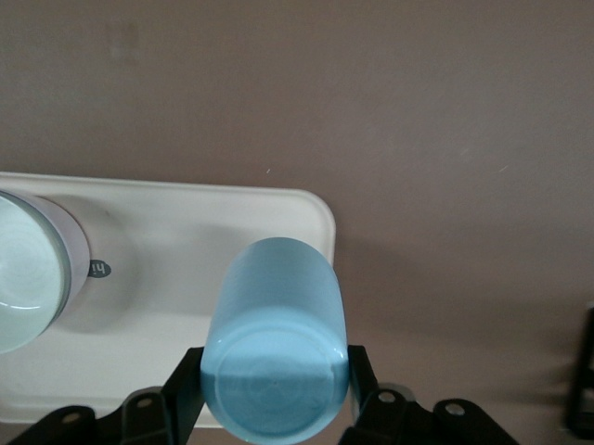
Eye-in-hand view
From the lens, point (103,306) is about 0.307 m away.
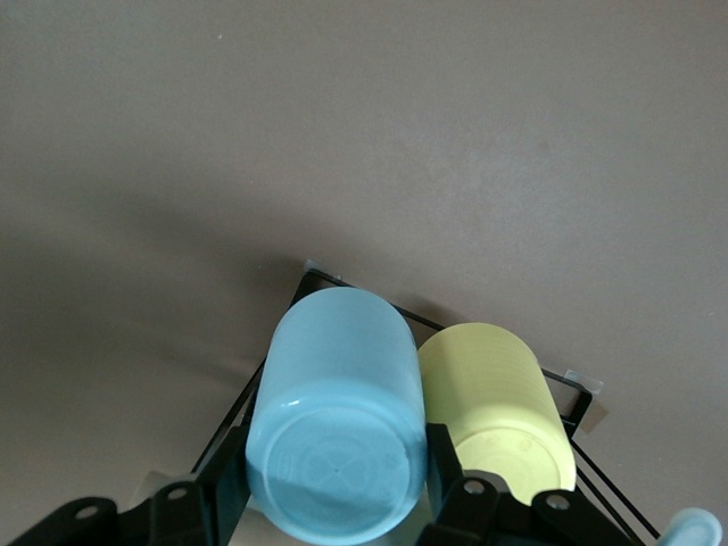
From the lens, point (562,305) is about 0.324 m away.
